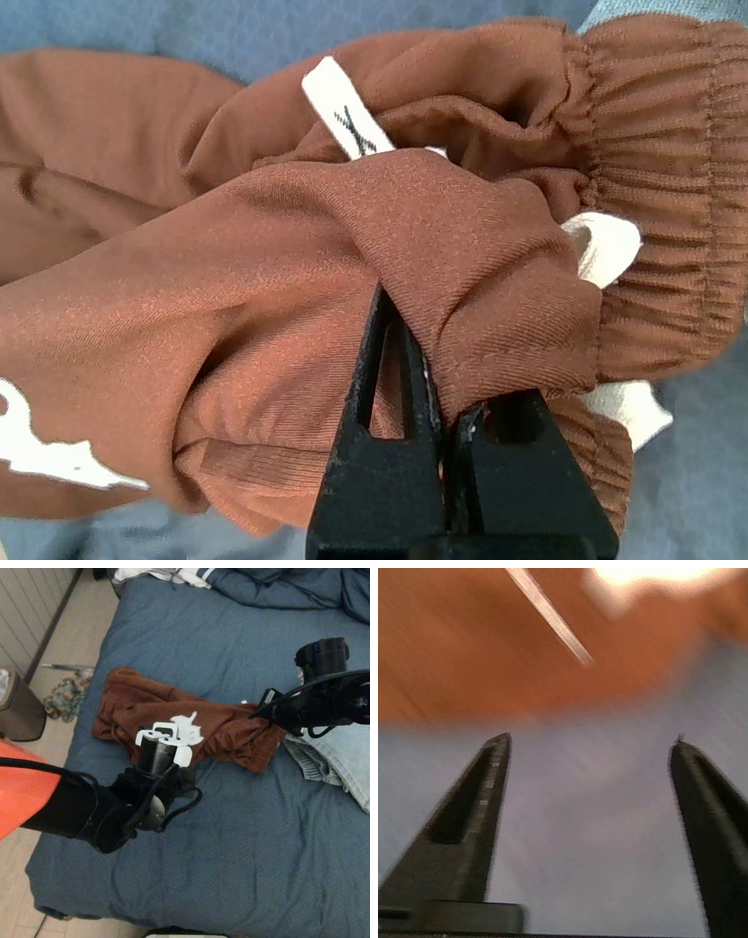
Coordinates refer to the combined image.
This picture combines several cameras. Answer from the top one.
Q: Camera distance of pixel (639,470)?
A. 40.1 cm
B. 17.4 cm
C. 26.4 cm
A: B.
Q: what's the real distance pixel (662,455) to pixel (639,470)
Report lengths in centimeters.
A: 1.0 cm
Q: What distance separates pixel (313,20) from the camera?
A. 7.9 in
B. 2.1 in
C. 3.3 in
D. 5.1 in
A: A.
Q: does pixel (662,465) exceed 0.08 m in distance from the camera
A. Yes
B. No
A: A.
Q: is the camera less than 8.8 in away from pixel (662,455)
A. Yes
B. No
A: A.
